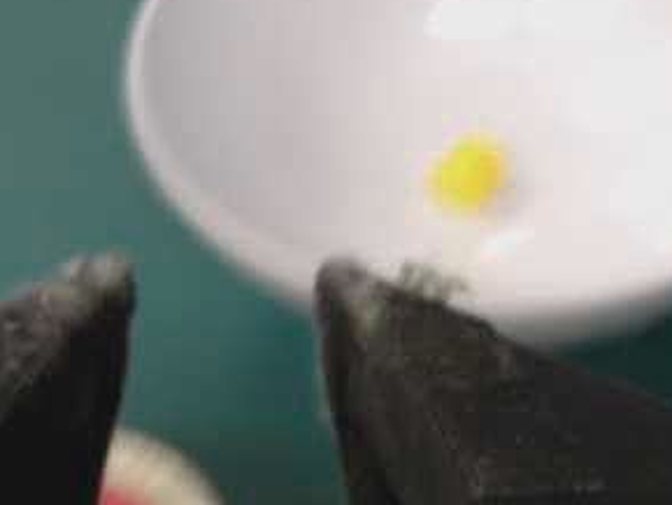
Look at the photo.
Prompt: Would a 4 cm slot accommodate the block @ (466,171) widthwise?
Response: yes

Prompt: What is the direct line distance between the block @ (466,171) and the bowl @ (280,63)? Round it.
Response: roughly 6 cm

